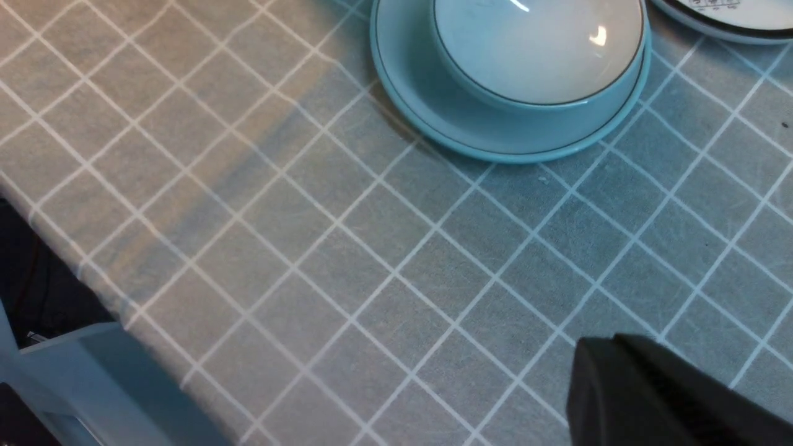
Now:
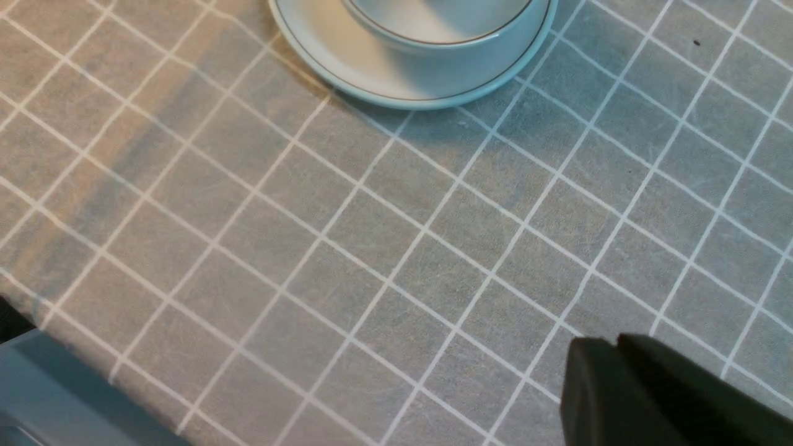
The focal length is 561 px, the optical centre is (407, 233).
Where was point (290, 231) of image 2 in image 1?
[366, 264]
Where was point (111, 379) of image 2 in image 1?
[183, 385]
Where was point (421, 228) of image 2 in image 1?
[492, 276]
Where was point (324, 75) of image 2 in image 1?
[414, 121]
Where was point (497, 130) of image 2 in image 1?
[576, 189]
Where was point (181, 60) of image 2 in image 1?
[285, 96]
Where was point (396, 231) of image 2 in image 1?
[467, 276]
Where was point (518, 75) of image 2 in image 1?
[602, 140]
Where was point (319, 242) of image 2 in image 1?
[392, 278]
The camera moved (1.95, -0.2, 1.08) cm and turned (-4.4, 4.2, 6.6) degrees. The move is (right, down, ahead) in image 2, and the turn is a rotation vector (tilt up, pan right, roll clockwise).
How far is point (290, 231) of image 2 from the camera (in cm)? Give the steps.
Same point in image 1: (366, 264)
Lens distortion: small
Without the rotation = (366, 264) rotated by (4.4, -4.2, -6.6) degrees = (326, 228)
Shift in x = 326 − 290 = 36 px
Pixels from centre = 326 − 407 = -81 px
Depth = (focal length × move right − pixels from centre × move ahead) / shift = (561 × 1.95 − (-81) × 1.08) / 36 = (1093.95 − (-87.48)) / 36 = 1181.43 / 36 = 32.8 cm
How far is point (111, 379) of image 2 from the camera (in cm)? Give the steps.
Same point in image 1: (183, 385)
Lens distortion: small
Without the rotation = (183, 385) rotated by (4.4, -4.2, -6.6) degrees = (156, 371)
Shift in x = 156 − 111 = 45 px
Pixels from centre = 156 − 407 = -251 px
Depth = (focal length × move right − pixels from centre × move ahead) / shift = (561 × 1.95 − (-251) × 1.08) / 45 = (1093.95 − (-271.08)) / 45 = 1365.03 / 45 = 30.3 cm
